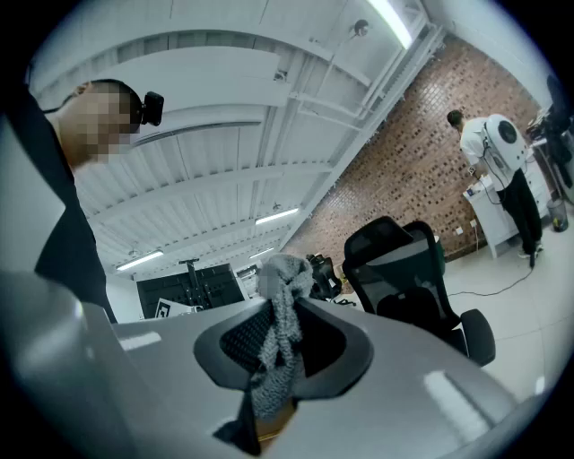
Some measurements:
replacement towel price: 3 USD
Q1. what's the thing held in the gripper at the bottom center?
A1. a grey cloth

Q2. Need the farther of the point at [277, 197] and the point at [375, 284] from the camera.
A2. the point at [277, 197]

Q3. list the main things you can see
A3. two people, office chair, grey towel, brick wall, white desk, ceiling lights, dark screen

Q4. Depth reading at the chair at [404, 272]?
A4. roughly 0.5 metres

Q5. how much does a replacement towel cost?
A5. A replacement towel costs 3 USD.

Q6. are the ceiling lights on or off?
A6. The ceiling lights are on.

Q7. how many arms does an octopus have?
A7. An octopus has eight arms.

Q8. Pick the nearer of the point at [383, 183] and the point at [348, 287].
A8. the point at [383, 183]

